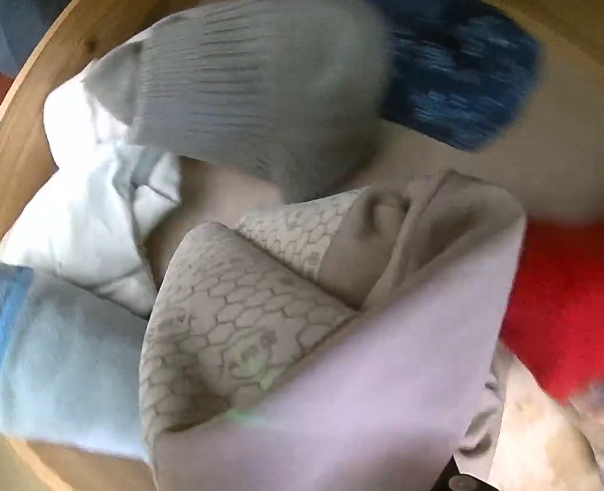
the spot at (586, 134) vs the spot at (517, 37) farther:
The spot at (586, 134).
the spot at (236, 119) z-depth:
10.0 centimeters.
the spot at (131, 291) depth (from camera):
14.3 centimeters.
